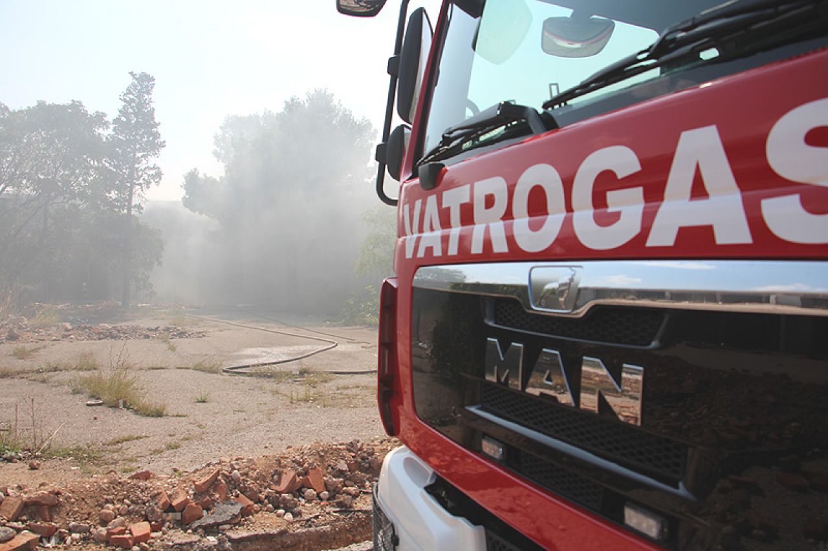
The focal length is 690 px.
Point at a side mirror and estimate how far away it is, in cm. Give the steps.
Location: (413, 62)
Endpoints: (403, 120), (422, 8)
Size in the image = sqrt((422 - 403)**2 + (120 - 8)**2) = 114 px
Real size ~ 42.3 cm
Distance from the camera = focal length * real size / size in the image = 690 * 42.3 / 114 = 256.0 cm
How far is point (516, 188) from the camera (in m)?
1.697
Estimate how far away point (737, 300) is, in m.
1.240
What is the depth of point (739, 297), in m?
1.237
